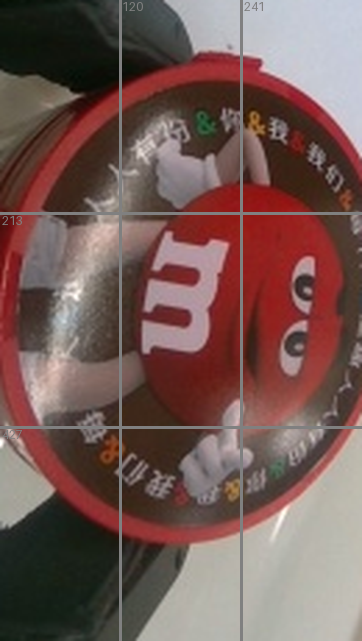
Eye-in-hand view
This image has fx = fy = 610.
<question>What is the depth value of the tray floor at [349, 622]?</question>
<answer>Roughly 8.5in.</answer>
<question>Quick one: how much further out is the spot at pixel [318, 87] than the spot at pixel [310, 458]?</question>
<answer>Roughly 3.6in.</answer>
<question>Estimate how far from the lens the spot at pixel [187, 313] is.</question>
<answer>Roughly 3.2in.</answer>
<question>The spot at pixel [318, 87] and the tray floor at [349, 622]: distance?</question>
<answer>Roughly 7.0in.</answer>
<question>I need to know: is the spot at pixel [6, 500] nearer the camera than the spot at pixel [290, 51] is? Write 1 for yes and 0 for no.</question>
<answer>1</answer>
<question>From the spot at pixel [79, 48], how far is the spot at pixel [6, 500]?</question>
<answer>Roughly 4.8in.</answer>
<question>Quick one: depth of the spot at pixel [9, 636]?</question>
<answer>Roughly 3.0in.</answer>
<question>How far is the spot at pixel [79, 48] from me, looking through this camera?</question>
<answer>Roughly 2.9in.</answer>
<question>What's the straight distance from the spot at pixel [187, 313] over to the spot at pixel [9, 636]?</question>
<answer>Roughly 1.7in.</answer>
